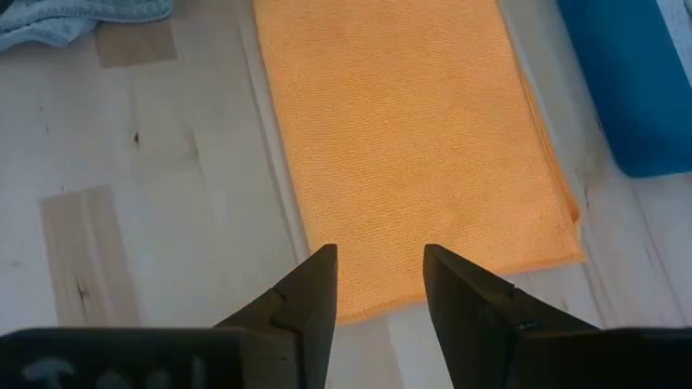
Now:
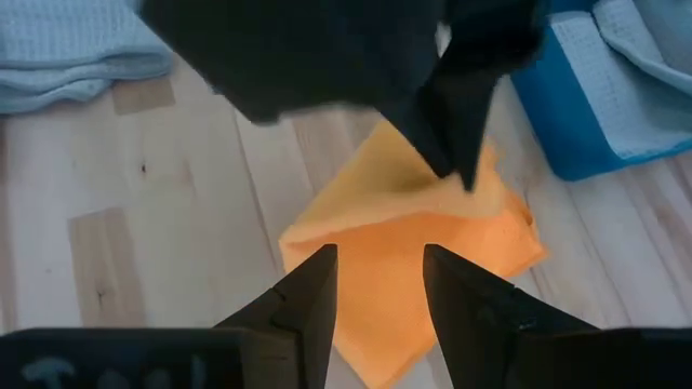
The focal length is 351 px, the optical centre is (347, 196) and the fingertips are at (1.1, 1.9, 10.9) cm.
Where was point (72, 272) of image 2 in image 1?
[48, 266]
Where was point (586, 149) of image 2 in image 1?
[663, 139]
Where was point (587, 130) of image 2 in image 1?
[671, 113]
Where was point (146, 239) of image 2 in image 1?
[140, 227]
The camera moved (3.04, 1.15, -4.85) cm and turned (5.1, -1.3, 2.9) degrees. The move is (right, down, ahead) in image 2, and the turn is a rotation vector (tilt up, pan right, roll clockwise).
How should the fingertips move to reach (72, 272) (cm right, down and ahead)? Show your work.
Same point in image 1: (48, 266)
Lens distortion: small
Corrected for the turn = (48, 266) rotated by (-5.1, 1.3, -2.9) degrees = (59, 313)
Shift in y = 313 - 272 = 41 px
Pixels from centre = 313 - 196 = 117 px
Depth = (focal length * move down - pixels from centre * move ahead) / shift = (351 * 1.15 - 117 * (-4.85)) / 41 = (403.65 - (-567.45)) / 41 = 971.1 / 41 = 23.7 cm
Right of the camera: about -18.8 cm
Down from the camera: about 5.2 cm
From the fingertips = (right, down, depth) - fingertips = (-18.8, 5.2, 23.7) - (1.1, 1.9, 10.9) = (-19.9, 3.3, 12.8) cm
Would closing now pinch that exact spot? no
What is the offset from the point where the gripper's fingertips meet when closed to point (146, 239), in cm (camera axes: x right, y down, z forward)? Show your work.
Same point in image 1: (140, 227)
Lens distortion: small
Corrected for the turn = (140, 227) rotated by (-5.1, 1.3, -2.9) degrees = (151, 268)
Shift in y = 268 - 239 = 29 px
Pixels from centre = 268 - 196 = 72 px
Depth = (focal length * move down - pixels from centre * move ahead) / shift = (351 * 1.15 - 72 * (-4.85)) / 29 = (403.65 - (-349.2)) / 29 = 752.85 / 29 = 26.0 cm
Right of the camera = (x - centre x) * depth / focal length = (146 - 347) * 26.0 / 351 = -14.9 cm
Down from the camera = (y - centre y) * depth / focal length = (239 - 196) * 26.0 / 351 = 3.2 cm
From the fingertips = (right, down, depth) - fingertips = (-14.9, 3.2, 26.0) - (1.1, 1.9, 10.9) = (-16.0, 1.3, 15.1) cm
Would closing now pinch that exact spot? no
